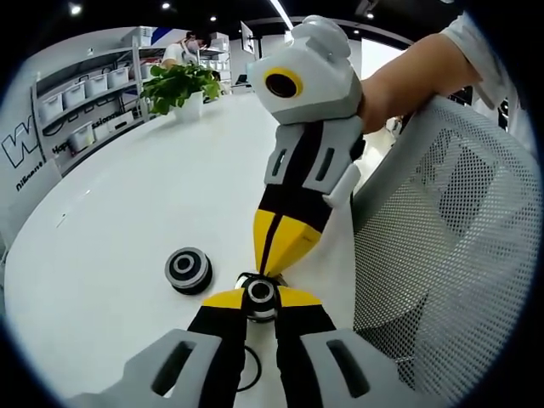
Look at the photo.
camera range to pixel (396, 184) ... 7.1 inches
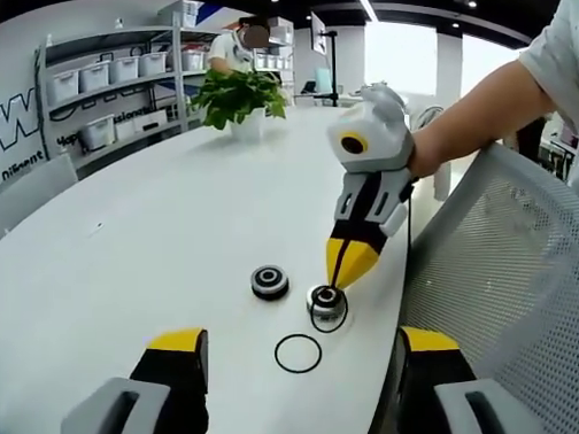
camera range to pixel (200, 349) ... 3.5 inches
